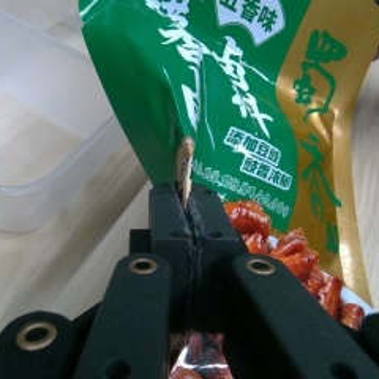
Q1. In this picture, how far from the camera is the bag at (242, 87)?
A1. 0.127 meters

Q2. In this picture, how far from the camera is point (288, 117)?
A2. 0.148 meters

Q3. In this picture, how far from the camera is point (34, 261)?
A3. 0.167 meters

Q4. In this picture, how far from the camera is point (21, 228)?
A4. 0.164 meters

Q5. In this picture, how far from the camera is point (133, 90)?
A5. 0.103 meters

Q6. In this picture, how far from the camera is point (375, 19)?
A6. 0.148 meters

